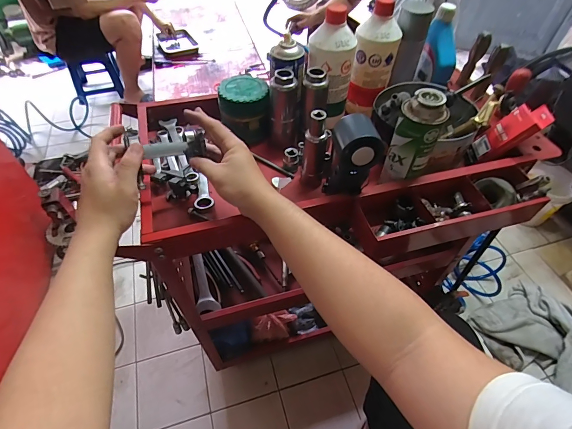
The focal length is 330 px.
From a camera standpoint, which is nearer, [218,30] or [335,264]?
[335,264]

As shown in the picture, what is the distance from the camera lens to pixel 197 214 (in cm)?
55.0

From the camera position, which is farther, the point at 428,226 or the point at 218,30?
the point at 218,30

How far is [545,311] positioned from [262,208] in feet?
3.899

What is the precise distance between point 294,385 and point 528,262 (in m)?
1.056

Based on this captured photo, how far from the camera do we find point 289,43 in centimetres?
59.6

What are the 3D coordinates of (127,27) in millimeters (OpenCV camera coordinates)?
(-788, -933, 1652)

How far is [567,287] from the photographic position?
4.182 ft

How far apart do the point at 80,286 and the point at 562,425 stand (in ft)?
1.356

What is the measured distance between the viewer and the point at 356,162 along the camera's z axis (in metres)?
0.444

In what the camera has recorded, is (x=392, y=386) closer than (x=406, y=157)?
Yes

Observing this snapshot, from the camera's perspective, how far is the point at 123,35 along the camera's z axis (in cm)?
167.2

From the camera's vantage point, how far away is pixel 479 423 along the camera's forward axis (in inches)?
9.45

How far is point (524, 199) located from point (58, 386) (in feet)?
2.192

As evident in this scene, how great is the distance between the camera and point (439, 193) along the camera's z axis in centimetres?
58.2

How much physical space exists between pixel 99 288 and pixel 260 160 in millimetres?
361

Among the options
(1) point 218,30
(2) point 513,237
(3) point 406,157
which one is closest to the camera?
(3) point 406,157

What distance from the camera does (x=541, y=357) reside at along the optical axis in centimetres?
105.2

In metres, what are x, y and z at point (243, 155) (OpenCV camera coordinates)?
(-0.058, -0.080, 0.453)

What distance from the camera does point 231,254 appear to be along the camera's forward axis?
81.9 cm

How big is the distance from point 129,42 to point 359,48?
1521 millimetres

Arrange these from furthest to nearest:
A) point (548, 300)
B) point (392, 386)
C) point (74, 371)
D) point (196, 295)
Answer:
point (548, 300)
point (196, 295)
point (392, 386)
point (74, 371)

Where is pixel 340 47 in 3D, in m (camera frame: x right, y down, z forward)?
(0.095, -0.293, 0.584)
